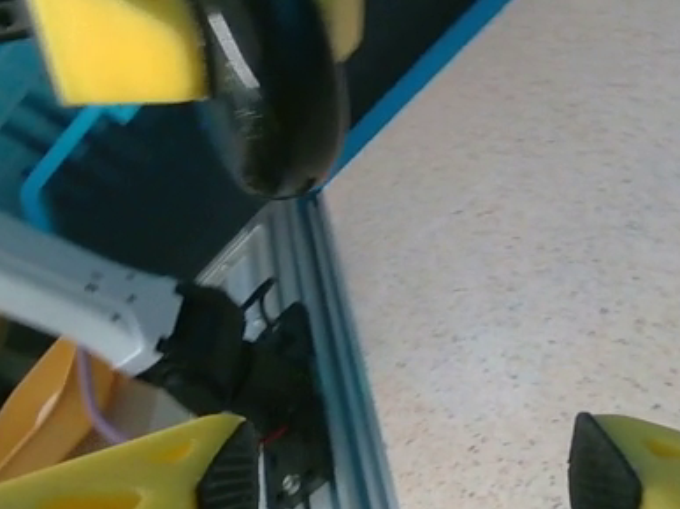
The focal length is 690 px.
Is the case seen at <267, 72> less than 10 cm from the gripper's fingertips? True or false? true
